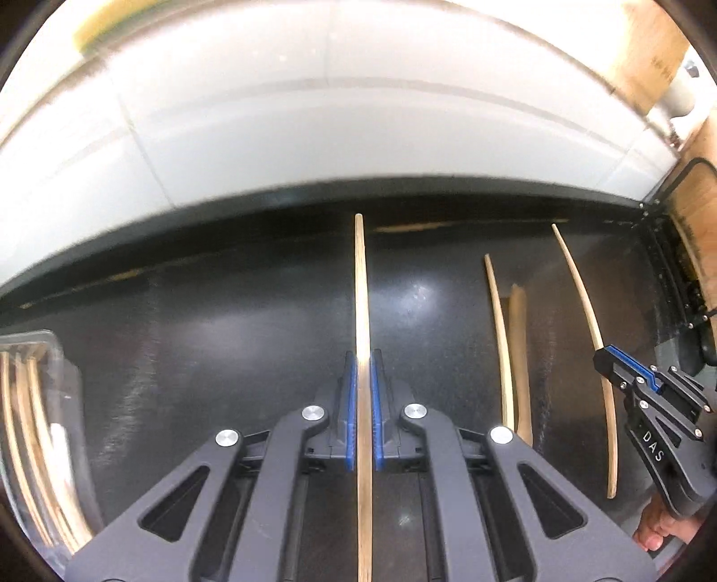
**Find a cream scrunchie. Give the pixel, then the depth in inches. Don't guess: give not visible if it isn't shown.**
not visible

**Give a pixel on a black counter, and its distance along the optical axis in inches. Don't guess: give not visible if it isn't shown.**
(223, 313), 6.7 inches

